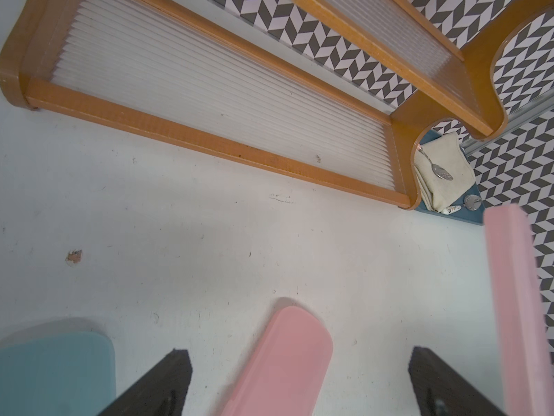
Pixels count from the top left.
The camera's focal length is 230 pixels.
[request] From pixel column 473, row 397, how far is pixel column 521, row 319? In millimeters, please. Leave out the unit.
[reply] 151
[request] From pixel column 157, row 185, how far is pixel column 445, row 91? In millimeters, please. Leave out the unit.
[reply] 329
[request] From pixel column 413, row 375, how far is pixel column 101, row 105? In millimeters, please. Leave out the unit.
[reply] 296
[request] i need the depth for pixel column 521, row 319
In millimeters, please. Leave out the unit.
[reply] 151
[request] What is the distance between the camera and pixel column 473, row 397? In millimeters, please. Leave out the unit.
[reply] 59
